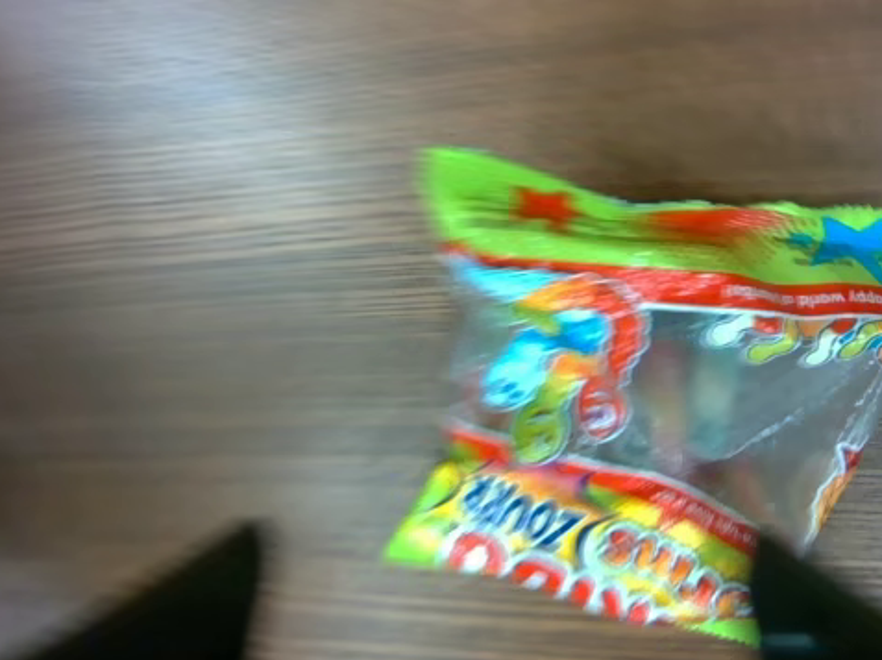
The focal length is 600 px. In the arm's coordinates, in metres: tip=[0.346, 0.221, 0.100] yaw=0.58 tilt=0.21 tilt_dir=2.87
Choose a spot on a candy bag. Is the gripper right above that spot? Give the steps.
Candy bag: at (612, 391)
Going straight down, the gripper lands at: (544, 376)
Error right in the picture ≈ 0.019 m
Error up in the picture ≈ -0.003 m
Picture right, in the arm's axes = (cos(yaw), sin(yaw)) = (cos(0.58), sin(0.58)) = (0.836, 0.548)
Picture up, in the arm's axes = (-sin(yaw), cos(yaw)) = (-0.548, 0.836)
Move = error right * picture right + error up * picture up = 0.019 * (0.836, 0.548) + (-0.003) * (-0.548, 0.836) = (0.018, 0.008) m
Goal = tip + move = (0.346, 0.221) + (0.018, 0.008) = (0.364, 0.229) m
Distance to move = sqrt(0.018^2 + 0.008^2) = 0.01970 m
Lined up (within 0.02 m)? 0.01970 < 0.02, so yes
